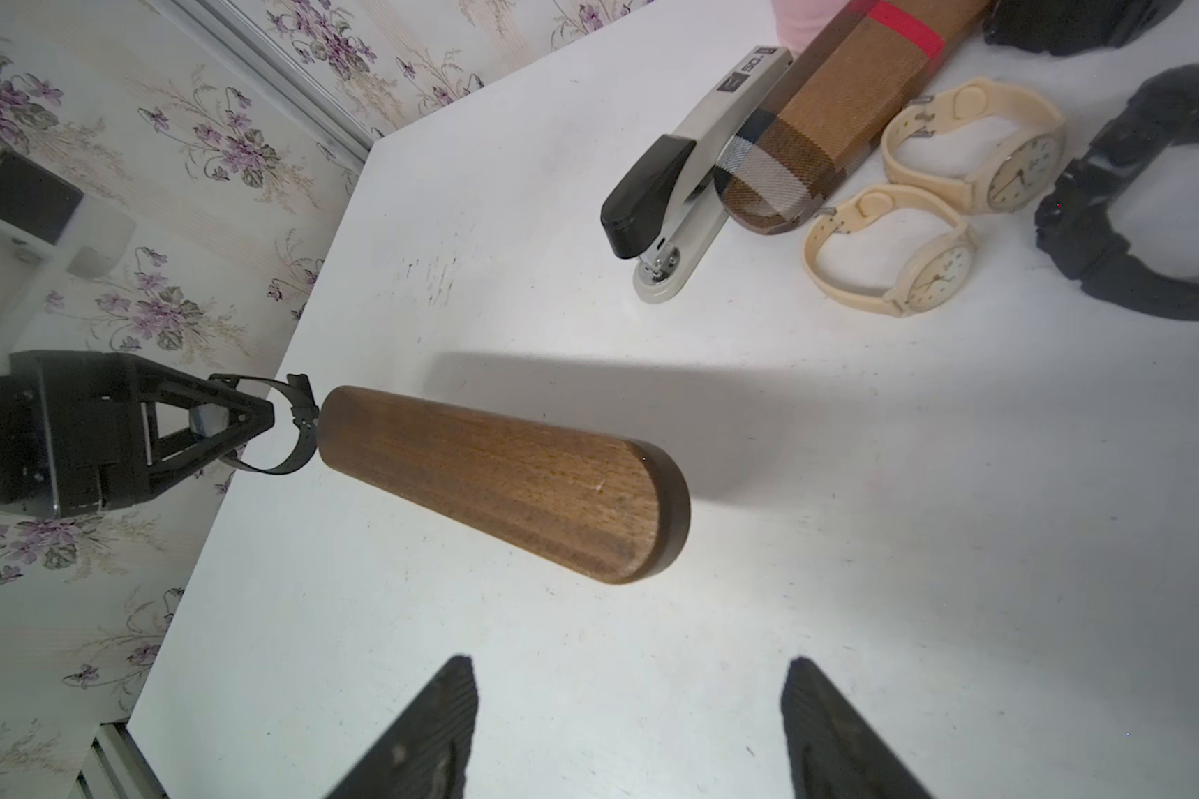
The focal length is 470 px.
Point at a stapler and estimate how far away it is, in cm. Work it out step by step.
Position in the image: (666, 216)
Edges: (634, 257), (773, 46)
Span in the image = √((773 − 634)² + (257 − 46)²) = 253 px
True span ≈ 14.2 cm
Depth = focal length × true span ÷ span in the image = 470 × 14.2 ÷ 253 = 26.4 cm
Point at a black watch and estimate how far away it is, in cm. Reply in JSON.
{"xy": [1052, 36], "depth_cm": 20.9}
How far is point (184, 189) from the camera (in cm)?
55.0
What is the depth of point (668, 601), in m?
0.231
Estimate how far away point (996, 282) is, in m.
0.203
